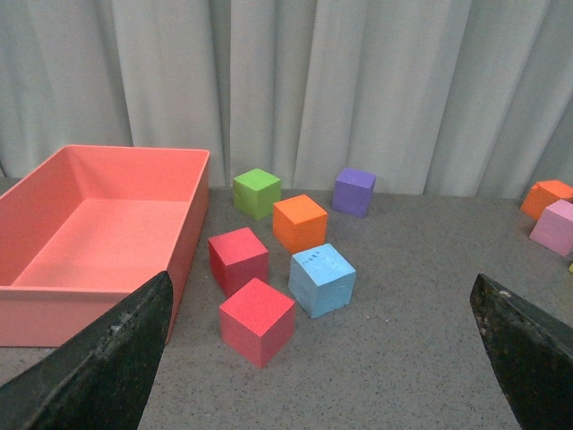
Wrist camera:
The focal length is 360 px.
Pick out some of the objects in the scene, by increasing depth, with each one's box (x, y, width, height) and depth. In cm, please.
pink cube: [219, 279, 76, 89]; 36.7 cm
light blue cube: [288, 244, 68, 74]; 42.4 cm
pink cube: [209, 228, 60, 70]; 44.5 cm
orange cube: [273, 194, 55, 60]; 51.6 cm
salmon pink bin: [0, 145, 210, 202]; 58.3 cm
pink cube: [530, 200, 43, 57]; 58.7 cm
green cube: [233, 168, 48, 52]; 58.9 cm
purple cube: [332, 168, 44, 50]; 62.4 cm
gray curtain: [0, 0, 573, 198]; 64.1 cm
orange cube: [521, 180, 52, 40]; 65.0 cm

